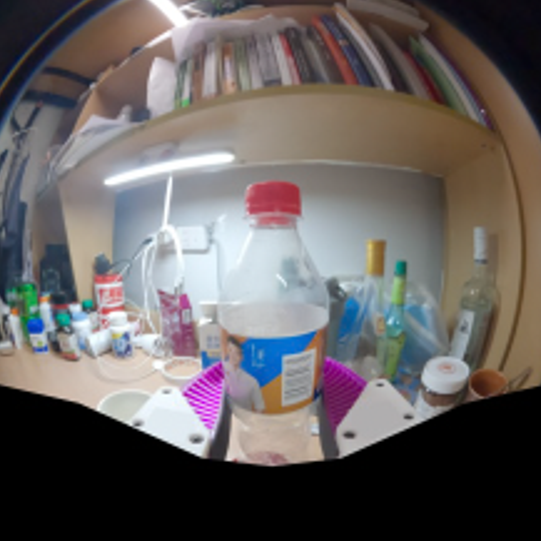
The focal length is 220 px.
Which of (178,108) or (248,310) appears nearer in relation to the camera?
(248,310)

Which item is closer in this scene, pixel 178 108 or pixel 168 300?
pixel 178 108

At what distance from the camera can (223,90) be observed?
245 millimetres

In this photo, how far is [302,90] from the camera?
195mm

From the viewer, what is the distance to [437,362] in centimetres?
23.4

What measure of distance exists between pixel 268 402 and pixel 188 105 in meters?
0.35

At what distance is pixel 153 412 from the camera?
0.07 m

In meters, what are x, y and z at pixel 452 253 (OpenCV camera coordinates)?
(0.449, -0.042, 0.392)

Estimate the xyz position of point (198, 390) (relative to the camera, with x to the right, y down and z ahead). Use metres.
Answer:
(-0.037, 0.061, 0.095)

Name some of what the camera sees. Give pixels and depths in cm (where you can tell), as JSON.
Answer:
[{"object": "clear plastic water bottle", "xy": [272, 315]}, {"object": "lit tube lamp", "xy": [168, 168]}, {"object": "white lid", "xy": [445, 380]}, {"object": "wooden shelf", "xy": [292, 115], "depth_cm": 25.4}]

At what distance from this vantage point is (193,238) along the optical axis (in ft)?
2.10

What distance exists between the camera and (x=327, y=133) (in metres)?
0.30

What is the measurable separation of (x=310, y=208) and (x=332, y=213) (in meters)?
0.07

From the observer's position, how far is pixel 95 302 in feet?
1.74

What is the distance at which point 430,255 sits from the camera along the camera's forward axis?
51.9 centimetres

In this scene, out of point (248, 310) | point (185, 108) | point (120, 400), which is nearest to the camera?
point (248, 310)

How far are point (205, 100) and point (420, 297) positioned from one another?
0.46m

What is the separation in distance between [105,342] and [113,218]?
0.43 meters
